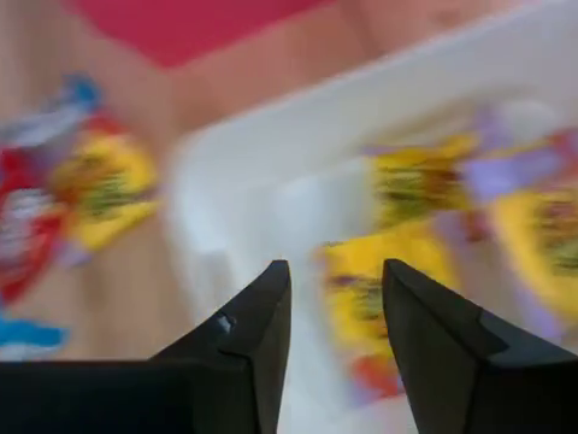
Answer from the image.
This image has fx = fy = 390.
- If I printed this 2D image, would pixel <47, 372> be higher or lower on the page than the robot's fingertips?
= lower
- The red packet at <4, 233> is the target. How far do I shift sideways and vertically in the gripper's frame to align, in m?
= left: 0.190, then down: 0.035
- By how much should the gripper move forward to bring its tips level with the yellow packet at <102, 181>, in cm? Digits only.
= 12.1
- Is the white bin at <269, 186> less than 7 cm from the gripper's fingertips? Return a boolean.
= false
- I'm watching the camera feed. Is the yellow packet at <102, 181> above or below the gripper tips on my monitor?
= above
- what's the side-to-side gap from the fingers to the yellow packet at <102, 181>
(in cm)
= left: 12.9
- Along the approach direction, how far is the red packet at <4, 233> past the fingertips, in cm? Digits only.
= 11.4
